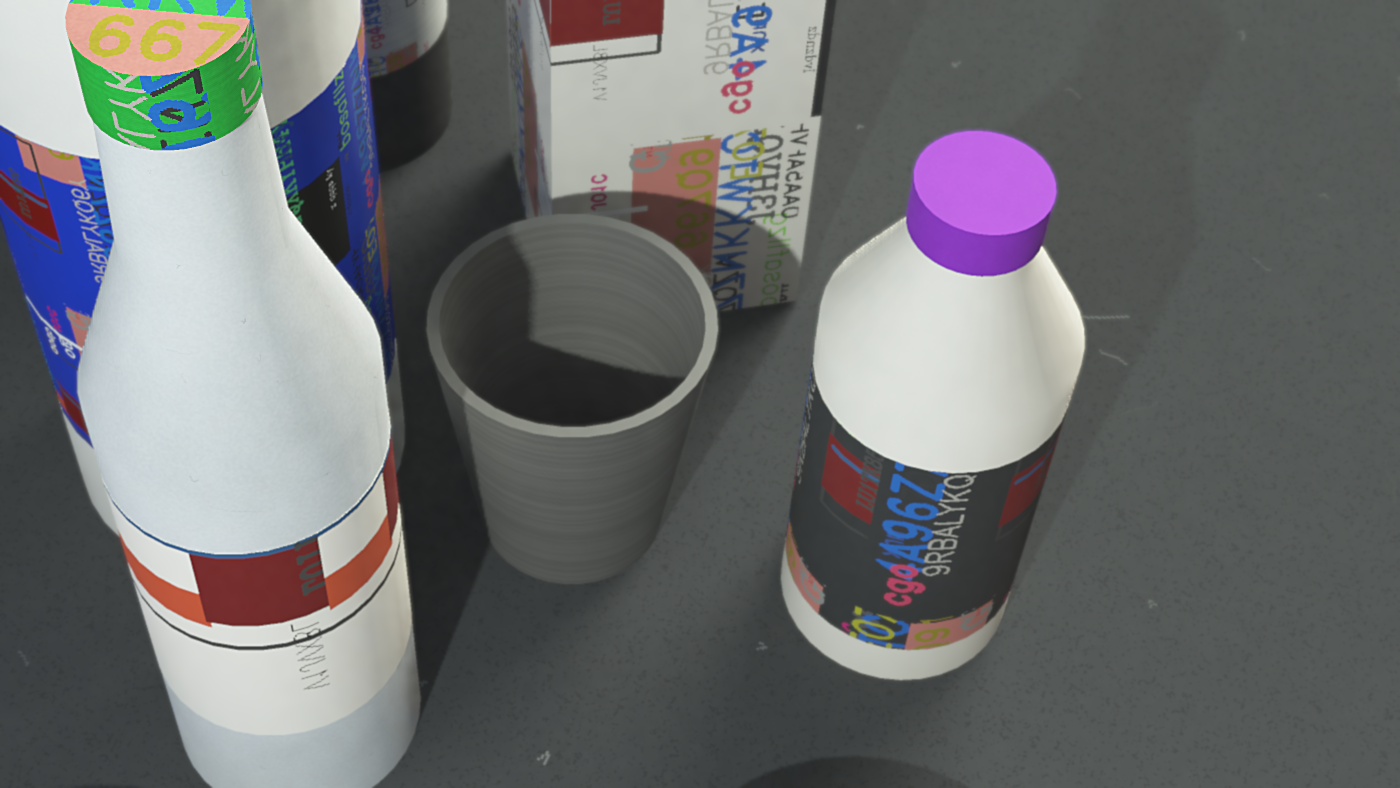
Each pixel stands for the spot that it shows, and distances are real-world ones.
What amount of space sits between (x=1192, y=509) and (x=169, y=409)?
0.30 metres

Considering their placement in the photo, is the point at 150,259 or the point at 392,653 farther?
the point at 392,653

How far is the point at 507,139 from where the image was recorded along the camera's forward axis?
649 millimetres

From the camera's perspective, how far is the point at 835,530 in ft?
1.64

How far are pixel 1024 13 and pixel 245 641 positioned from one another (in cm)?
37.6

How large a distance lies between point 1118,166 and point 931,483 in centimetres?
22.4

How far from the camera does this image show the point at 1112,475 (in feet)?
1.91

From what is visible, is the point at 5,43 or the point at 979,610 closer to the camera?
the point at 5,43

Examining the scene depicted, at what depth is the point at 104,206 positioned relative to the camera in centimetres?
43.5

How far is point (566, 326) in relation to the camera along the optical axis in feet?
1.79

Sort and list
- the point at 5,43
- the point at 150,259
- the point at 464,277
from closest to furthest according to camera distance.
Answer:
the point at 150,259, the point at 5,43, the point at 464,277

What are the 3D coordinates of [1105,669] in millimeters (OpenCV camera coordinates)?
(106, 72, 542)

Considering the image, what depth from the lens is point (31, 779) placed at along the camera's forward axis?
0.51 metres

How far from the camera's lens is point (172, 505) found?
0.40 m

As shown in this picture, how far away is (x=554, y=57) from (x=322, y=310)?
0.473ft

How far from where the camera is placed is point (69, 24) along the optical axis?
33.8cm

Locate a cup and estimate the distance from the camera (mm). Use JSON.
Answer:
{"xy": [572, 362], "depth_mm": 555}

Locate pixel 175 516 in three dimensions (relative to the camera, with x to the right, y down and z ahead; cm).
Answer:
(-10.3, 2.4, 40.6)
